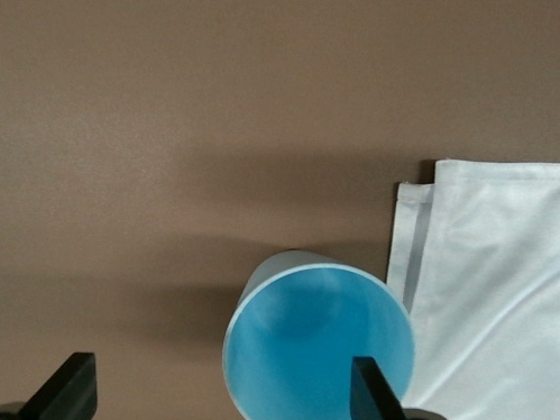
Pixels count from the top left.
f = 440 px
How far does the camera sit from the spot at pixel x=389, y=33 in m? Leave out the unit. -> 0.246
What's the z-distance of the cloth at x=519, y=273 from the camera in m? Leave out the unit. -> 0.260
What is the depth value of the blue cup at x=322, y=347 in m? Leave out the unit. -> 0.244
How far does the camera sit from the spot at pixel x=530, y=101 in m? Leave out the unit. -> 0.256
From this vantage point, how far off is the spot at pixel x=174, y=82 in m? Leave out the unit. -> 0.237
i need the depth for the spot at pixel x=410, y=88
(in m) Leave out the unit. -> 0.249
